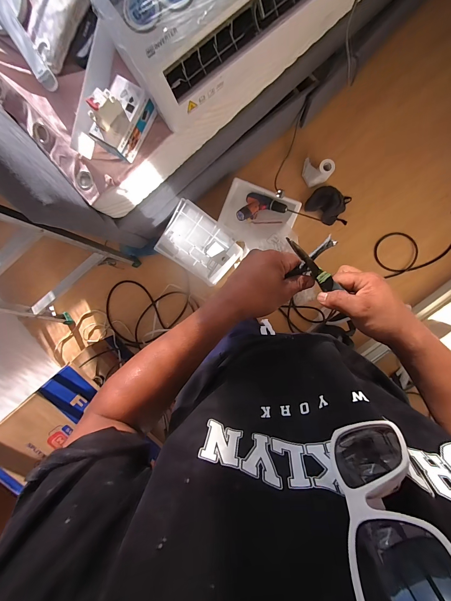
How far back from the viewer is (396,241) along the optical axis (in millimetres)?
1300

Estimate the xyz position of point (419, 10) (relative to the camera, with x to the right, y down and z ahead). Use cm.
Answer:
(76.7, -114.6, 107.4)

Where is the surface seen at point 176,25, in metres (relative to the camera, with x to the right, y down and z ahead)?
(-0.109, -0.618, 0.609)

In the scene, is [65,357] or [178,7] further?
[65,357]

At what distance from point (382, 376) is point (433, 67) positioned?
4.912 feet

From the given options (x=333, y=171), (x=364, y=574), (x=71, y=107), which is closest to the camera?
(x=364, y=574)

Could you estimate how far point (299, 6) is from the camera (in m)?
0.715

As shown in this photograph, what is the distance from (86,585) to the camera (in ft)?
0.535

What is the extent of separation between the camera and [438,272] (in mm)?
1325

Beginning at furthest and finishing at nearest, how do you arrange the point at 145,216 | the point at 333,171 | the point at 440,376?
the point at 333,171 → the point at 145,216 → the point at 440,376

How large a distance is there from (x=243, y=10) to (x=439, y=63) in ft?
3.538

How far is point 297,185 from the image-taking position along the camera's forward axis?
4.304ft

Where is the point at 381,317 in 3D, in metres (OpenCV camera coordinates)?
(0.196, 0.021, 0.342)

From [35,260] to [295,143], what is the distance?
1.320m

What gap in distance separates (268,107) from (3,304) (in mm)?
1341

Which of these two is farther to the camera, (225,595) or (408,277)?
(408,277)

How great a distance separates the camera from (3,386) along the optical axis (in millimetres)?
1164

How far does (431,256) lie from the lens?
1.316 meters

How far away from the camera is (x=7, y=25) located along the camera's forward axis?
2.443 ft

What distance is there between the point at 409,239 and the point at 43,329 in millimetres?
1903

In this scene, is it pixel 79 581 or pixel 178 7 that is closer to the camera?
pixel 79 581

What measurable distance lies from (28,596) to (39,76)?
1.071 m

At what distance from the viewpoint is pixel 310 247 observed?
134.9 cm
